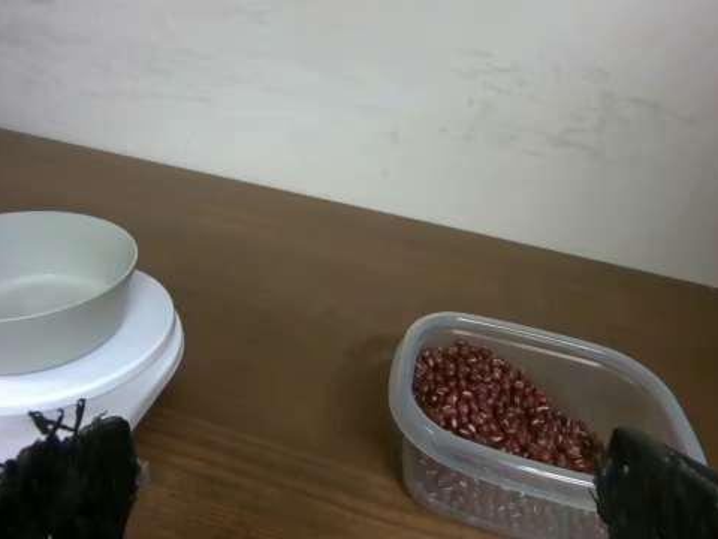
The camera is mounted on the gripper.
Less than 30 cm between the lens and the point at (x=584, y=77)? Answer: no
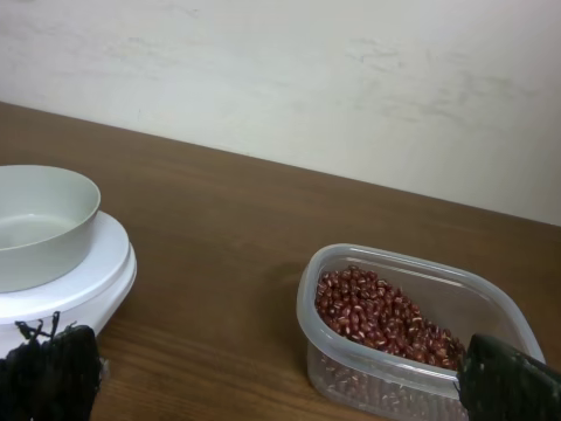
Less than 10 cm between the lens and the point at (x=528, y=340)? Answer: no
